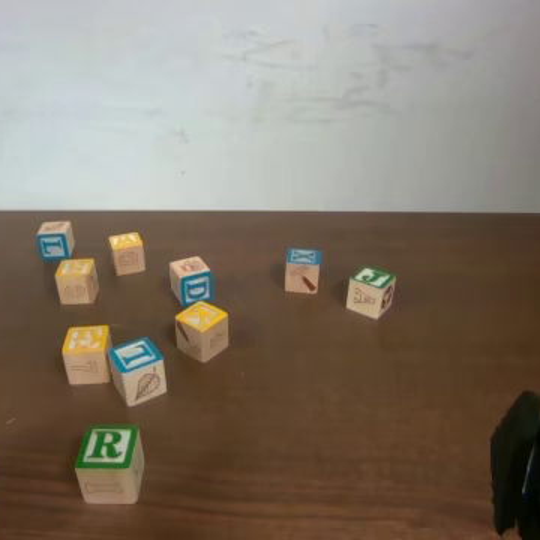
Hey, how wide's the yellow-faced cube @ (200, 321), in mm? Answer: 41 mm
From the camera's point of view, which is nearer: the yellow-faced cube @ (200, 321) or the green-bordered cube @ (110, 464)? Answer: The green-bordered cube
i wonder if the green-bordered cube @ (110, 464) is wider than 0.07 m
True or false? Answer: False
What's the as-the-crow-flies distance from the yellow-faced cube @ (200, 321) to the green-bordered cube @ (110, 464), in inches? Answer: 5.3 in
